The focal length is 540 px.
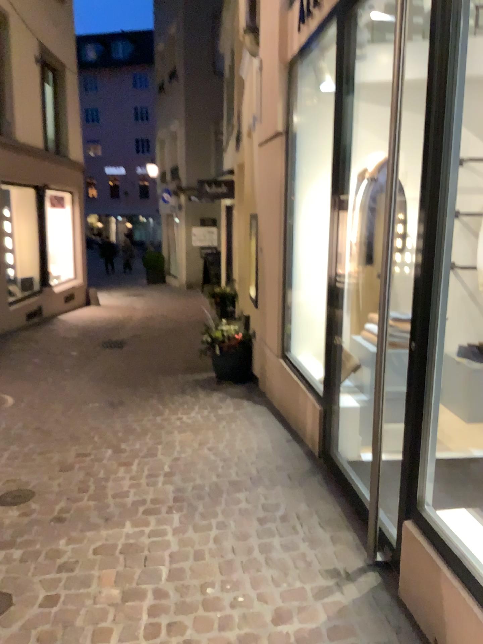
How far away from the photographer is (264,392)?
451 centimetres

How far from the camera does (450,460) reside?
335cm

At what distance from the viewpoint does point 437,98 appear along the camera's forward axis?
1.71 m

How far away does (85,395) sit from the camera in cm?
481

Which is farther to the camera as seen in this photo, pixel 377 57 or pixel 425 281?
pixel 377 57

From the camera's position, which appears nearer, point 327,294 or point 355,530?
point 355,530

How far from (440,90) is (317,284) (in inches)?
99.1

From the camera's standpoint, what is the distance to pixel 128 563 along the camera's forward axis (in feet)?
7.55

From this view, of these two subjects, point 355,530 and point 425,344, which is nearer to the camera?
point 425,344

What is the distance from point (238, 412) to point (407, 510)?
2.32 m

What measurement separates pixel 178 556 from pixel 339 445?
1.30 meters

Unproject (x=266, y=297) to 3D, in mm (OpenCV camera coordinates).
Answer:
(206, -142, 4234)

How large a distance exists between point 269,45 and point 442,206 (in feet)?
8.60

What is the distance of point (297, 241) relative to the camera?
428 centimetres

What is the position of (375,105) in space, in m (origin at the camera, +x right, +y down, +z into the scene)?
(0.97, -1.50, 3.88)

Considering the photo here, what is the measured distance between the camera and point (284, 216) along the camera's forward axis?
4.29 m

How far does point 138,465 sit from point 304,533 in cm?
122

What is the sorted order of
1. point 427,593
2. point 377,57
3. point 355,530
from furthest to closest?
point 377,57
point 355,530
point 427,593

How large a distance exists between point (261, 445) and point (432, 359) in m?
1.94

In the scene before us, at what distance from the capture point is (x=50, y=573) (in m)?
2.26

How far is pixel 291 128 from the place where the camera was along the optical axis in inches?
165

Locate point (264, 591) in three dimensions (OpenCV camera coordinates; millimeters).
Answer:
(91, 1062, 2074)

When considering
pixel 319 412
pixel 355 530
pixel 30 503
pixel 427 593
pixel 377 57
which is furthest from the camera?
pixel 377 57
